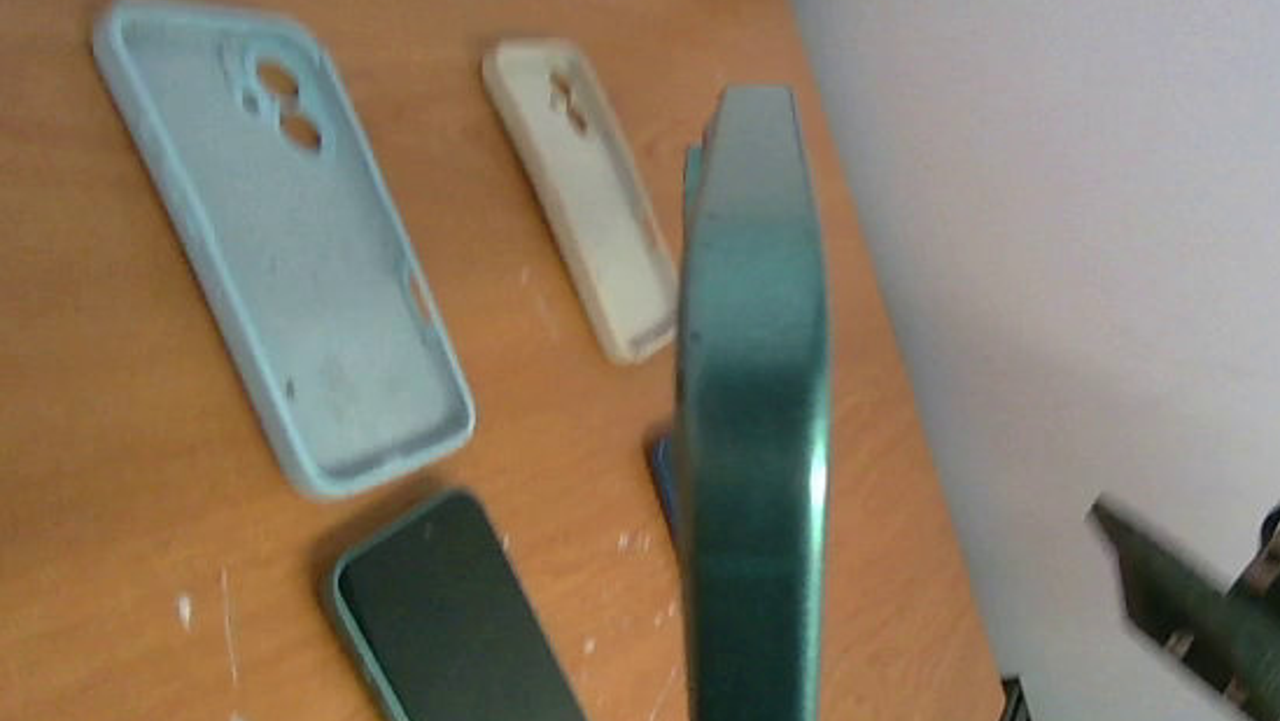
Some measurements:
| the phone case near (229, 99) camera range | 28.3 cm |
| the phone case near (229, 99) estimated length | 15.6 cm |
